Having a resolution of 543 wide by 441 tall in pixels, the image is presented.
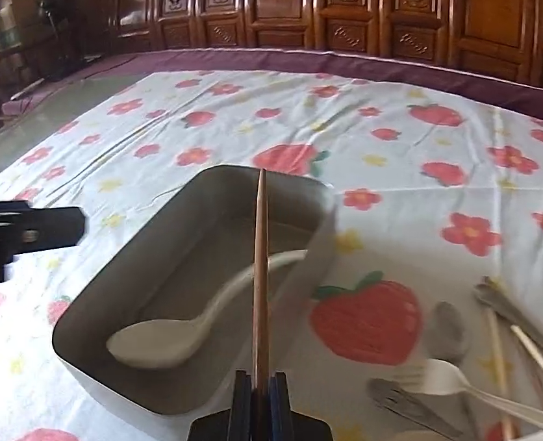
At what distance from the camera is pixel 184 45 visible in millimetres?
1514

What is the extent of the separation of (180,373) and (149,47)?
1674 mm

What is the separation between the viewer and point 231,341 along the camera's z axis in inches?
10.23

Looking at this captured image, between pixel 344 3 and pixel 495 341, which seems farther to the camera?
pixel 344 3

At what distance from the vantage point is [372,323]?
10.35 inches

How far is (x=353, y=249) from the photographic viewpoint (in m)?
0.323

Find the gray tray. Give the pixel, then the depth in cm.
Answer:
(156, 394), 23.1 cm

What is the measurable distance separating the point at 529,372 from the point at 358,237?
0.578 ft

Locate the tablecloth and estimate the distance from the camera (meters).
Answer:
(488,161), 0.423 meters

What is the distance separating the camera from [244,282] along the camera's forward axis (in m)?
0.273

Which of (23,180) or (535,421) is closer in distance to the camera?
(535,421)

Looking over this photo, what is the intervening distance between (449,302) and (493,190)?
0.176m

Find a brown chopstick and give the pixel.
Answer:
(260, 264)

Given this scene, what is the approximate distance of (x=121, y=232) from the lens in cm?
37.2

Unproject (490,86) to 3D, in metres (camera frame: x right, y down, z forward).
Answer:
(0.595, -0.390, 0.943)

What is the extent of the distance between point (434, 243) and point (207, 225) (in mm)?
198

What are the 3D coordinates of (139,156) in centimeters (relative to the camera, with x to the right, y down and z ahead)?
(-16.8, -8.6, 49.6)

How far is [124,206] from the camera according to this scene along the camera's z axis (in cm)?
40.7

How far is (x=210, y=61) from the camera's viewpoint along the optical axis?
1254mm

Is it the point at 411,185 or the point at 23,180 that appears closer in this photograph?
the point at 411,185
